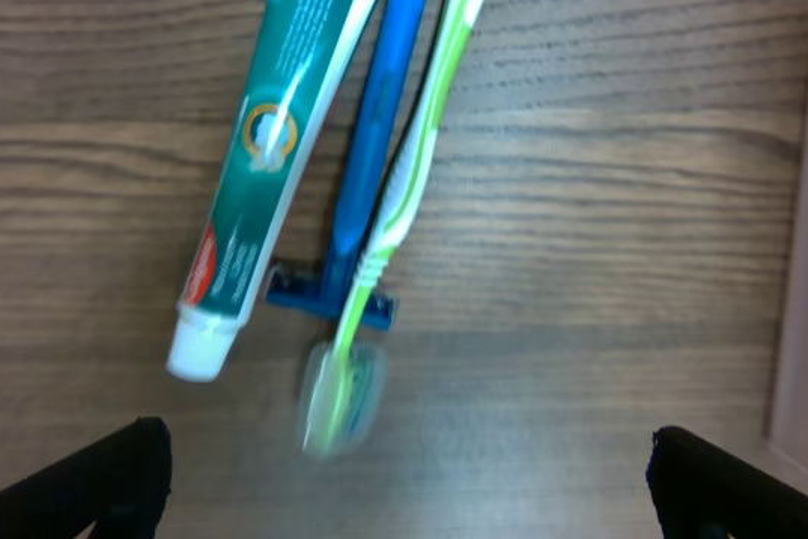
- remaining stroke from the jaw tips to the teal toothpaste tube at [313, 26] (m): 0.08
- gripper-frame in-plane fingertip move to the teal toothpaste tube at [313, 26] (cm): left: 3; up: 7
